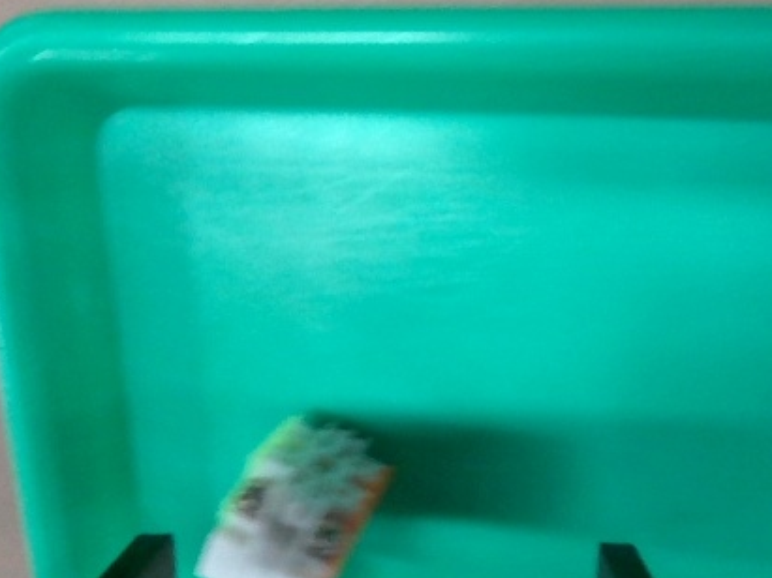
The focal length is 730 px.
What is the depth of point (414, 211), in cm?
17.4
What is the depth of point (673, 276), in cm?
16.5
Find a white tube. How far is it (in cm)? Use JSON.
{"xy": [290, 530], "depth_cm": 16.6}
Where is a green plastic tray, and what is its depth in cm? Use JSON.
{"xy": [615, 248], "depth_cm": 16.6}
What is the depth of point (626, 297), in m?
0.169
